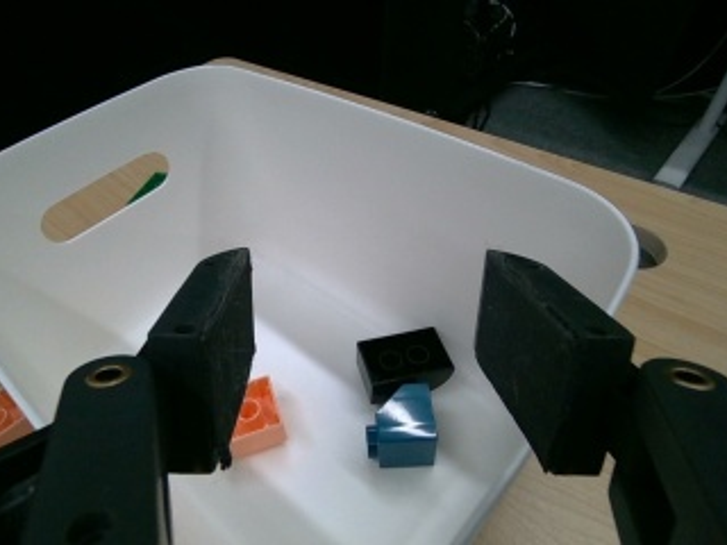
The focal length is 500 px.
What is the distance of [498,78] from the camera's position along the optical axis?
5.790ft

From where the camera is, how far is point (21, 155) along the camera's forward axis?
9.13 inches

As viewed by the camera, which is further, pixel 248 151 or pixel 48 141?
pixel 248 151

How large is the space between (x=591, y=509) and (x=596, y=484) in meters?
0.013

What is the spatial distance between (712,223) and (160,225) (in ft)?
1.322

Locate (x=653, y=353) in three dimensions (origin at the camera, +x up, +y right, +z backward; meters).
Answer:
(-0.049, 0.175, -0.312)

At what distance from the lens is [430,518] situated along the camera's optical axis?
0.786ft

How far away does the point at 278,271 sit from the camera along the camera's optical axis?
1.177 ft

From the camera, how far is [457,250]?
0.248m

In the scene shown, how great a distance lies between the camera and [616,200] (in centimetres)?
41.4

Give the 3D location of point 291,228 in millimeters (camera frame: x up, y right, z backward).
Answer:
(30, -49, -333)

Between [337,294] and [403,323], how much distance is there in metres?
0.053

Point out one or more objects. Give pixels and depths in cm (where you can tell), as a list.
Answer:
- orange brick [251, 414]
- black brick [407, 362]: 27.5 cm
- blue brick [407, 430]: 24.0 cm

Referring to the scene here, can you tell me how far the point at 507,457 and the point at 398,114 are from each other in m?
0.379

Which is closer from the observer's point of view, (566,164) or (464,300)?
(464,300)

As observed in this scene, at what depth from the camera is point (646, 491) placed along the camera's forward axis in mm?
68

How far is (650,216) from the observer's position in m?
0.399

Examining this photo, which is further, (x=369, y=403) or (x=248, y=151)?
(x=248, y=151)
